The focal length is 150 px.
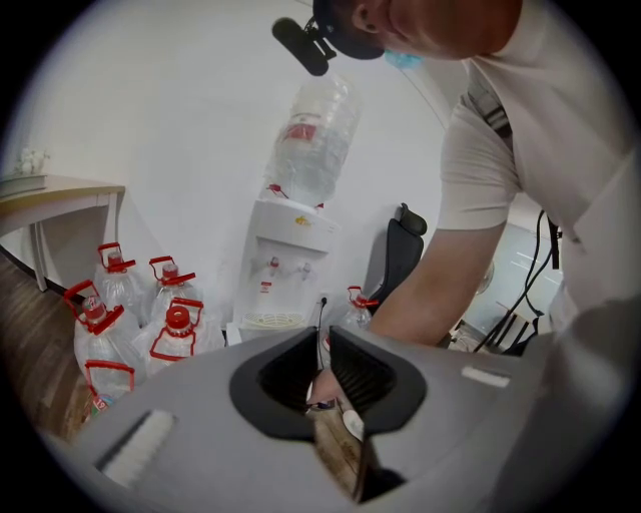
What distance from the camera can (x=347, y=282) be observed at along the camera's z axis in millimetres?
1009

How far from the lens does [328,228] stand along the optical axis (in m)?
0.48

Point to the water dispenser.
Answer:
[284, 266]

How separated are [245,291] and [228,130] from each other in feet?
2.11

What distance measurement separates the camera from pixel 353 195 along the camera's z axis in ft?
2.65

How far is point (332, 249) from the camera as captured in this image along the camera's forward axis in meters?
0.52

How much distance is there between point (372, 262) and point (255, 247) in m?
0.84

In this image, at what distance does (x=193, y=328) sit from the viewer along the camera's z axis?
0.31 metres

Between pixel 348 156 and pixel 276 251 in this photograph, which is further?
pixel 348 156

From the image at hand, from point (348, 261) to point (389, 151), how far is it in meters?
0.76

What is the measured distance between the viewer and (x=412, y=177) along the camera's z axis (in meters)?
0.96

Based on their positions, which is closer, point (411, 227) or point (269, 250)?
point (269, 250)

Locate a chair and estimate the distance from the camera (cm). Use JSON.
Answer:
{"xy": [392, 254], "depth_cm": 90.0}

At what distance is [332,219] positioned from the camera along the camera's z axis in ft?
2.64

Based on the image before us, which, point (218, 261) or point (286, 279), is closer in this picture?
point (286, 279)

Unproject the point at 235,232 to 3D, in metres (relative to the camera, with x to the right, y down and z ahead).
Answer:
(-0.381, -0.101, 0.606)

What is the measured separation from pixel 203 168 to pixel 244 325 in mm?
633

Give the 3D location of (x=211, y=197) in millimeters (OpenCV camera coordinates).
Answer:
(-457, -240, 519)

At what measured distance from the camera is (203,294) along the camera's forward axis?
613 millimetres
